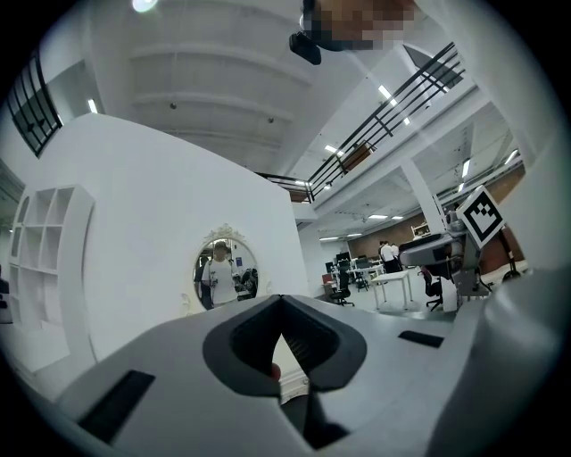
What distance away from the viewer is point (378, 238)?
4.588 meters

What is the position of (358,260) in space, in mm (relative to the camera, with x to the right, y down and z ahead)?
(2815, 1194, 4563)

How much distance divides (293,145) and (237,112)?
6.776 ft

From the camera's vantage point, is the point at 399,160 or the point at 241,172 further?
the point at 399,160

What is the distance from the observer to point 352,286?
14.792ft

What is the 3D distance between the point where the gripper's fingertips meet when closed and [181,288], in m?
0.884

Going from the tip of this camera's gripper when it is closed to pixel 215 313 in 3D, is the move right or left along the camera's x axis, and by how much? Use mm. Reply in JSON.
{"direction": "left", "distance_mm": 50}

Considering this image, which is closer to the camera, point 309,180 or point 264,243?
point 264,243

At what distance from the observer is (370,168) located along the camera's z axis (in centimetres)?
201.5

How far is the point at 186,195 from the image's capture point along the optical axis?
2.856ft

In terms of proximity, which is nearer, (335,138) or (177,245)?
(177,245)

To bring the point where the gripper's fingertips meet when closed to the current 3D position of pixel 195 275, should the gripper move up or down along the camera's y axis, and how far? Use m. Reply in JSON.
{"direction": "down", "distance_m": 0.247}

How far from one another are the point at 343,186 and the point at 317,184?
47.26 inches

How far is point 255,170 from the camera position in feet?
17.432

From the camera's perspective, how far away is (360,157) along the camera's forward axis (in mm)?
2331

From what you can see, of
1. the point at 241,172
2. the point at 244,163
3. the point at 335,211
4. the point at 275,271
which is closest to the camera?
the point at 275,271

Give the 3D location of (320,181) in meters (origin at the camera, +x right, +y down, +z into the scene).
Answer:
(1.060, -1.312, 3.568)

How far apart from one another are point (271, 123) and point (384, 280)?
17.707 ft

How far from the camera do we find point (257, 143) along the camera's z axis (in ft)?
14.228

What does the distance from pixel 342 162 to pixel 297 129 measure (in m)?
2.236

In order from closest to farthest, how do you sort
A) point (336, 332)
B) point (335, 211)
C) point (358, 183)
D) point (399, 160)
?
point (336, 332) < point (399, 160) < point (358, 183) < point (335, 211)

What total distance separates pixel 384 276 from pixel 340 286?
3.677 feet

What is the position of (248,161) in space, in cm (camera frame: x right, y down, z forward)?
(-137.9, -270.1, 496.2)

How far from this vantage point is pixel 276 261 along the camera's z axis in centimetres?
104.2

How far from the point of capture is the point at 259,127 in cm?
377.0

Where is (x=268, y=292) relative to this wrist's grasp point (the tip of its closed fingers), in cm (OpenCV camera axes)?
(-10.7, 40.3, 78.8)

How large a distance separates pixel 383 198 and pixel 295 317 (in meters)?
4.113
